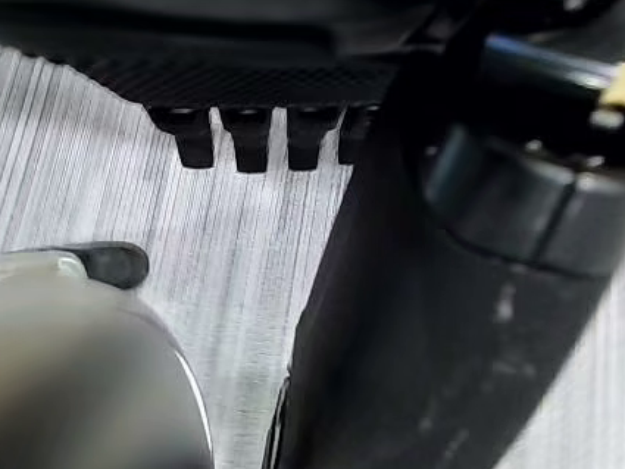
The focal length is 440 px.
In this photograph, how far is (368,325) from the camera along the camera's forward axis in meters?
0.062

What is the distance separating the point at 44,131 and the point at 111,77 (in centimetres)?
61.8

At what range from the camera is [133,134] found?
60.2cm

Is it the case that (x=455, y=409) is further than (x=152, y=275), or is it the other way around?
(x=152, y=275)

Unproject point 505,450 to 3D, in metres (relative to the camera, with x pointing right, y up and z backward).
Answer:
(0.029, -0.033, -0.071)

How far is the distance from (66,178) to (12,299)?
17.87 inches

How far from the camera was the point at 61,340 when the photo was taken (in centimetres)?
17.5

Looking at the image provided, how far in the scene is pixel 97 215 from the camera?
0.574 metres

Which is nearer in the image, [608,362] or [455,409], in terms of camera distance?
[455,409]

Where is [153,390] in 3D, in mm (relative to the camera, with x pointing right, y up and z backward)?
(-56, -55, -155)

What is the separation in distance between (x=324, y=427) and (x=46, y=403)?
0.392 feet

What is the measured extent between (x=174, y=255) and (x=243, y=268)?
9.4 centimetres

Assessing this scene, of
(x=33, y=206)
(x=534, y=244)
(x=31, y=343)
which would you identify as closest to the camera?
(x=534, y=244)

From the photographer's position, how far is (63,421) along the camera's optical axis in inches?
5.72

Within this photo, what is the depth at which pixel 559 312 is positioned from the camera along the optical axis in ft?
0.180

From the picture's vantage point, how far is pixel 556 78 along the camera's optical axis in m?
0.052

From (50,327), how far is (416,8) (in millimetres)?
186

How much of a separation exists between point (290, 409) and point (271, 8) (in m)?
0.066

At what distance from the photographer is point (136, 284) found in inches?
22.11

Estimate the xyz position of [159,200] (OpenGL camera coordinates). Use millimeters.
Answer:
(-209, 45, -593)

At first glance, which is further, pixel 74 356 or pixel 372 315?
pixel 74 356

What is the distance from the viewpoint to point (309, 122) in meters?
0.131

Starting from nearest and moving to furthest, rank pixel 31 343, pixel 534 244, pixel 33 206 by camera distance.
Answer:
pixel 534 244 < pixel 31 343 < pixel 33 206
